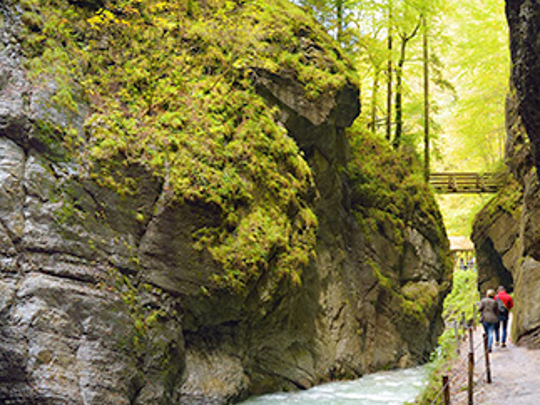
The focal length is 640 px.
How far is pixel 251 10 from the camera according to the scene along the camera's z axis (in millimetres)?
19322

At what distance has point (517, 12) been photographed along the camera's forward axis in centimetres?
1065

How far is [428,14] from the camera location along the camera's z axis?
25656mm

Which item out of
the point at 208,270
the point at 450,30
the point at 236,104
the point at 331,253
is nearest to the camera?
the point at 208,270

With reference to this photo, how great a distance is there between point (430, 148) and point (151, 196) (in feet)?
63.5

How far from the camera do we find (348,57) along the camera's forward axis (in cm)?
2302

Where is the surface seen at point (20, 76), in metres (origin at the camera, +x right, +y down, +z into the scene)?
(-5.51, -2.80, 13.53)

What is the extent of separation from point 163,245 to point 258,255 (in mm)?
2395

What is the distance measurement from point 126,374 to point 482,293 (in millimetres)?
19970

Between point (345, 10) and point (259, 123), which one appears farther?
point (345, 10)

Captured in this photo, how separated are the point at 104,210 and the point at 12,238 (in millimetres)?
2218

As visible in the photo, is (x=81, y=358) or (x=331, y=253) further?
(x=331, y=253)

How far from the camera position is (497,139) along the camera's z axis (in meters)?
33.1

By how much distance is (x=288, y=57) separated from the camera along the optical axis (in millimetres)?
18898

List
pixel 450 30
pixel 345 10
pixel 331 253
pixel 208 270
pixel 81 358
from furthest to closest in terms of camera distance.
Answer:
pixel 450 30 → pixel 345 10 → pixel 331 253 → pixel 208 270 → pixel 81 358

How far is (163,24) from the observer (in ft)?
57.1

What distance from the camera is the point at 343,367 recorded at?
19.6 metres

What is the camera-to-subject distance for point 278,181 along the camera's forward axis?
56.0ft

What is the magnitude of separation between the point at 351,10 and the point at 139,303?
1695 centimetres

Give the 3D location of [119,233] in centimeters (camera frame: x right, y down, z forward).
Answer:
(-327, 67, 1356)

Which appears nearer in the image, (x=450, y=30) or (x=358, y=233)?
(x=358, y=233)

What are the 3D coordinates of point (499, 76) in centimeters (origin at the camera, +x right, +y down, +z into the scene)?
(886, -499, 2693)

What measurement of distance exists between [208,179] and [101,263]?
11.2 feet
